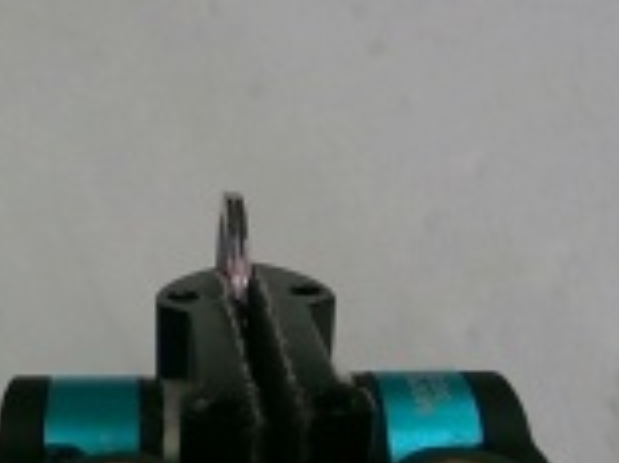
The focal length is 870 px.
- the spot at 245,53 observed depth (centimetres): 22.3
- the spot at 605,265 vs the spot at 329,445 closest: spot at 329,445
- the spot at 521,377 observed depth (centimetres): 17.5
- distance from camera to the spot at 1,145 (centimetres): 20.3
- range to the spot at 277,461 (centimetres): 8.3
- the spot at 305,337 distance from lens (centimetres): 9.0
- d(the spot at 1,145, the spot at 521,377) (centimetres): 12.7
